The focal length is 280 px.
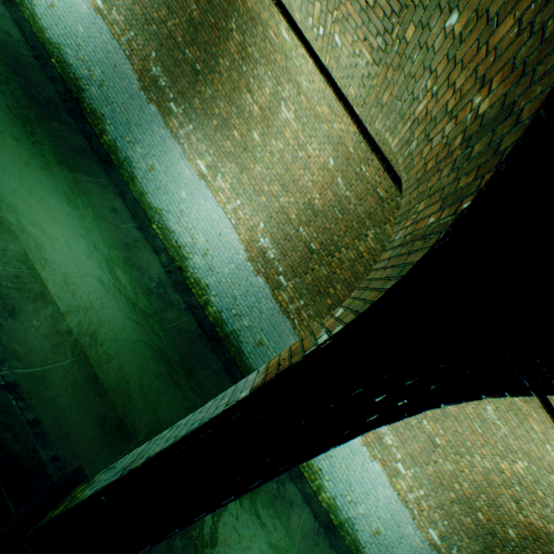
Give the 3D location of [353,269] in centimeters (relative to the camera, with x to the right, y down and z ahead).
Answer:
(164, -16, 591)

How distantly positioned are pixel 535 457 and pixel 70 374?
7.23 metres

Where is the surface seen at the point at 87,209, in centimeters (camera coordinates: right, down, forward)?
(-383, -138, 561)

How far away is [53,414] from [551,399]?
5715 mm

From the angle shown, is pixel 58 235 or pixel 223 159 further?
pixel 223 159

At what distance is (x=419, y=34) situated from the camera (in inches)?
89.3

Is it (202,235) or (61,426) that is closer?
(61,426)

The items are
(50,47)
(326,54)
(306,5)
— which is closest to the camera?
(306,5)

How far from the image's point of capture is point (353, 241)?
18.6ft

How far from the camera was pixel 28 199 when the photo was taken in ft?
14.5

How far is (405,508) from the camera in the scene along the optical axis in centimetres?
626

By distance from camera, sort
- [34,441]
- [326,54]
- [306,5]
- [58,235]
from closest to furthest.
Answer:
[34,441]
[306,5]
[326,54]
[58,235]

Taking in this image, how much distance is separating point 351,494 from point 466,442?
2.76 meters

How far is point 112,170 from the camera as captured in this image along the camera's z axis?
674cm

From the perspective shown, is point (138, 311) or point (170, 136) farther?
point (170, 136)

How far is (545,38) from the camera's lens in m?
1.16

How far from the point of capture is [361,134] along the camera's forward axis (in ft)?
12.7

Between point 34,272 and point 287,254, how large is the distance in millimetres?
4480

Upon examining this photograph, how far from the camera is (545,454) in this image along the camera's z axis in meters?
4.30

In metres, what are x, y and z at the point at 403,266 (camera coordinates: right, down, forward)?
(0.69, -0.06, 1.50)

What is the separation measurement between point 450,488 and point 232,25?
10814 mm

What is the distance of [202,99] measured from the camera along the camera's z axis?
6.61 meters

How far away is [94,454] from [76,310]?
2.04 metres
